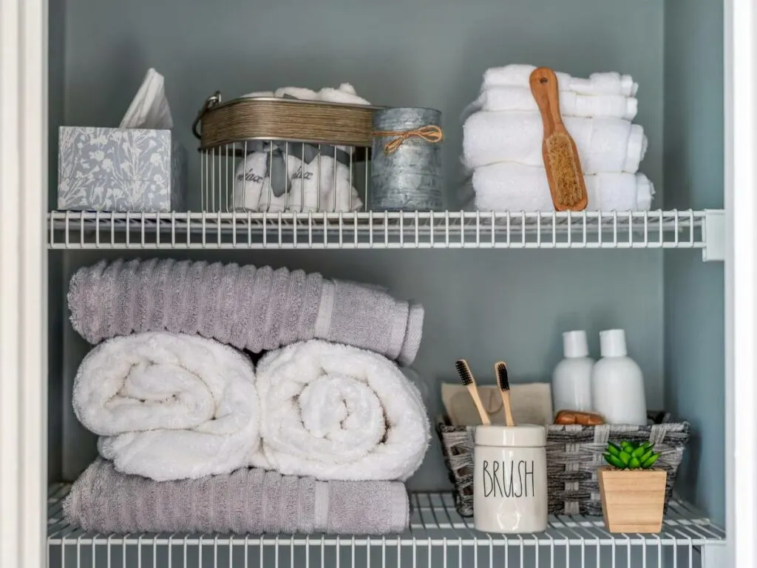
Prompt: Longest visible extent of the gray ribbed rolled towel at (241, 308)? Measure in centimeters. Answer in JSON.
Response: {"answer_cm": 45.4}

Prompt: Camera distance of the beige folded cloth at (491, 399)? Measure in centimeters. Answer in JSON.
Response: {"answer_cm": 199.7}

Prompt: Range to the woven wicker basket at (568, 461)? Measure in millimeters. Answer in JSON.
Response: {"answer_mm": 1840}

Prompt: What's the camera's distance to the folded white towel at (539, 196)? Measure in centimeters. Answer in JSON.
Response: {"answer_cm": 181.8}

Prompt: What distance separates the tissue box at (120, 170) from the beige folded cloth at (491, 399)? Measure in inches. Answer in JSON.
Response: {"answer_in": 24.3}

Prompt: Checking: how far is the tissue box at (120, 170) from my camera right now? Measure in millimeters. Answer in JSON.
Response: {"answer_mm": 1761}

